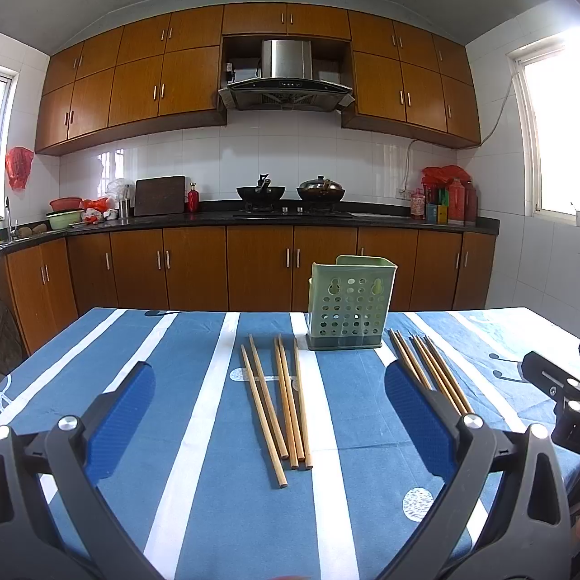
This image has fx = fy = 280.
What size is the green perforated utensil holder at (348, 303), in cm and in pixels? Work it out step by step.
Actual span ~ 15.7 cm
Edge pixels: (348, 349), (354, 255)
Span in pixels = sqrt((354 - 348)**2 + (349 - 255)**2) = 94 px
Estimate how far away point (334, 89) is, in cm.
138.9
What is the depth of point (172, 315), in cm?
55.3
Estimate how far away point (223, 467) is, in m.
0.220
